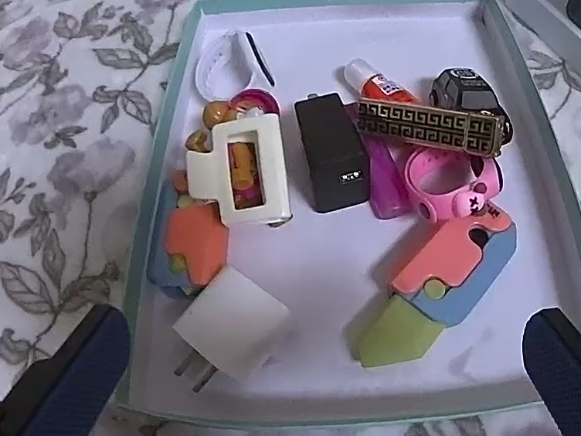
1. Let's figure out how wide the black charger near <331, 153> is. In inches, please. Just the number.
1.2
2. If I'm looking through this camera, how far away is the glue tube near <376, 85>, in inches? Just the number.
11.2
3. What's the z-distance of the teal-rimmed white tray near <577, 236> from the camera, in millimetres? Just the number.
219
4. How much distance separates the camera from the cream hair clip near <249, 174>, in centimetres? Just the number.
22.5
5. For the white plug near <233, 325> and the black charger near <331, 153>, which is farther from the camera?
black charger
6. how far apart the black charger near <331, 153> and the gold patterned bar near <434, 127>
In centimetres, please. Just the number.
5.4
